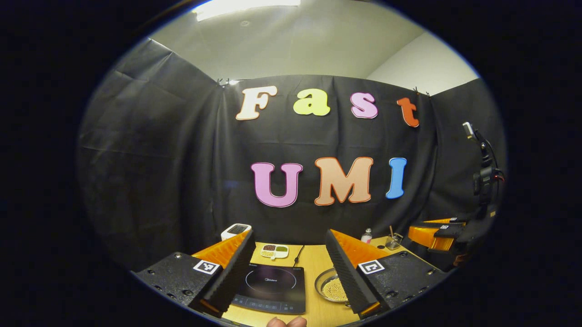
Depth check: is point (223, 143) in front of point (318, 272) from the camera's point of view?
Answer: nope
How far away from the viewer does point (211, 159) sit?
Answer: 89.0 centimeters
Of point (228, 133) and point (398, 139), which sits deeper in the scene?
Answer: point (228, 133)
In three-dimensional space, how far apart are point (211, 159) and point (318, 272)?
Answer: 100.2 centimeters
Please tell me the depth of point (331, 167) as seen from the camera.
Answer: 78.9 centimeters
Let me check the distance from point (398, 139) to point (223, 143).
Answer: 116.8 centimeters
Say how far point (228, 133) is from point (289, 207).
Answer: 69.1 centimeters
How far is point (289, 207) from where the picture was taken?
Answer: 82.4 centimeters
